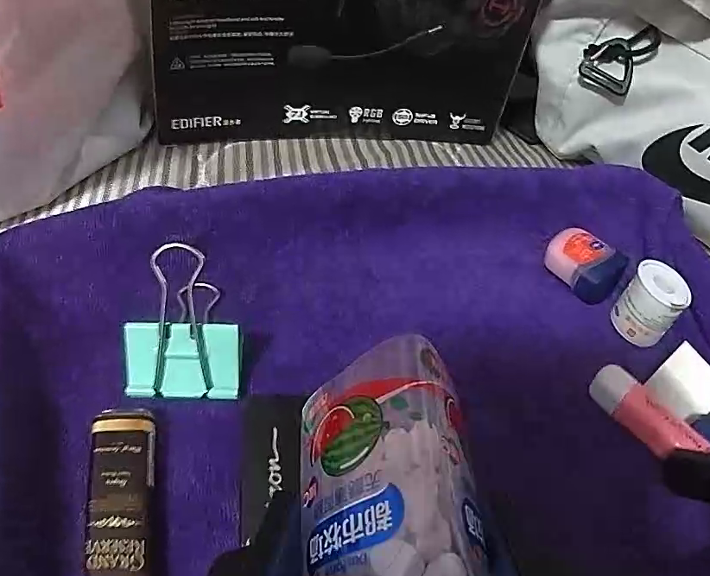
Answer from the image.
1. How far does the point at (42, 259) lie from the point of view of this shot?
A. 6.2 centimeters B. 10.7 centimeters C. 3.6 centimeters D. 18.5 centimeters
D
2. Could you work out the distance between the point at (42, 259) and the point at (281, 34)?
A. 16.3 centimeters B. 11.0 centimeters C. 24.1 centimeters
A
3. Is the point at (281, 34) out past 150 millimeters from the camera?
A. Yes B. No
A
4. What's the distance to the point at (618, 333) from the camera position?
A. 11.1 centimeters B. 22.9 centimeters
B
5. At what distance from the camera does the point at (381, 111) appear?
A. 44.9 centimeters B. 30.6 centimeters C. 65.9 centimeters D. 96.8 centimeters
B
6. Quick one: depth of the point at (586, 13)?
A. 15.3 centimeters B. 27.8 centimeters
B
